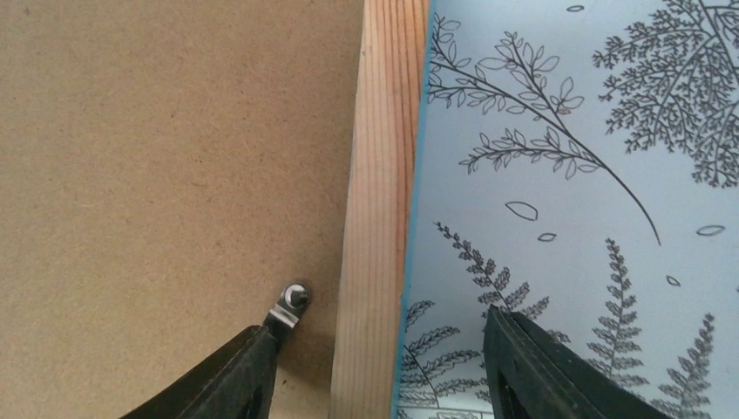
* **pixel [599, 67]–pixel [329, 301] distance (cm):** 9
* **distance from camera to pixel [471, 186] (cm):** 10
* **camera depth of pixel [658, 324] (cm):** 9
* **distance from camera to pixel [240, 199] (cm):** 11
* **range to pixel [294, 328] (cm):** 10
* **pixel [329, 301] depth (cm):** 10
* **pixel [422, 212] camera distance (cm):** 10
